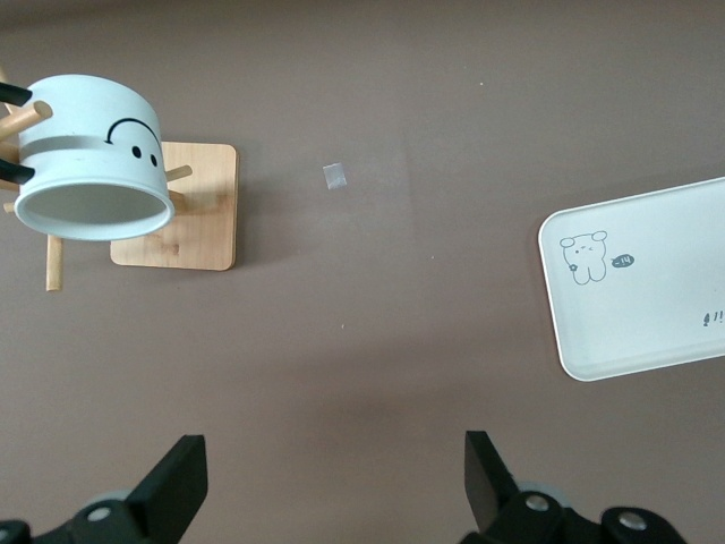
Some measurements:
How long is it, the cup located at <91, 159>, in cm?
12.0 cm

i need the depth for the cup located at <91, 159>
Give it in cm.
27.4 cm

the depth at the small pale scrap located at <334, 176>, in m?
0.558 m

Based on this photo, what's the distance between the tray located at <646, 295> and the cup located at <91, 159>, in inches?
23.7 in

